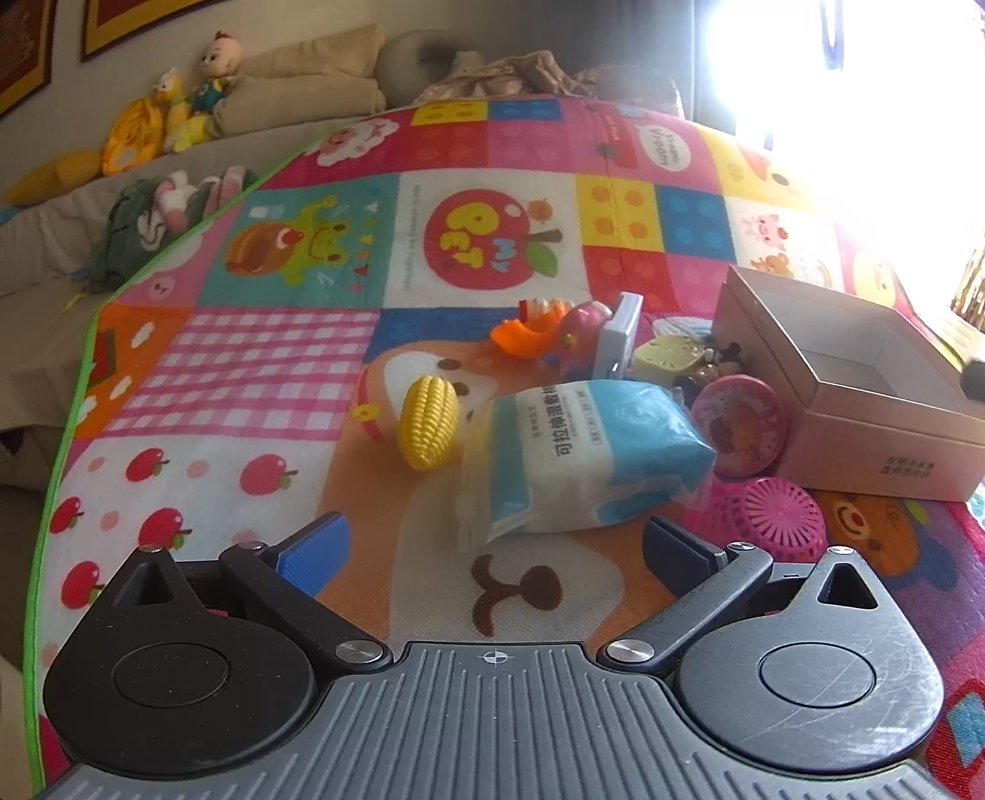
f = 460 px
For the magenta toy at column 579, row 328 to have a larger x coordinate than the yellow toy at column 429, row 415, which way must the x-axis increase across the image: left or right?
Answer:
right
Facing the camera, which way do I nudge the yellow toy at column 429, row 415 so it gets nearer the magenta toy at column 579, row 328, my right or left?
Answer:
left
